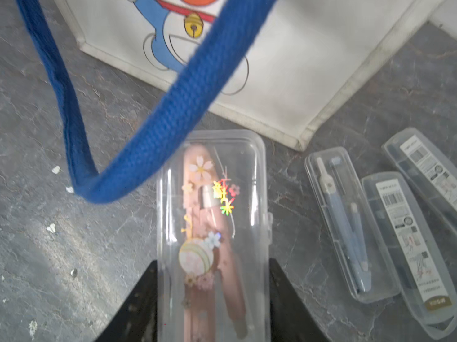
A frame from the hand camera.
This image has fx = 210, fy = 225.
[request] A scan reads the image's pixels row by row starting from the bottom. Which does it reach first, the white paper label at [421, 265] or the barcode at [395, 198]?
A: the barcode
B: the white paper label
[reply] B
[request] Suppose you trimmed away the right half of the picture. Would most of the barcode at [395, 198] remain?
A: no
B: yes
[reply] A
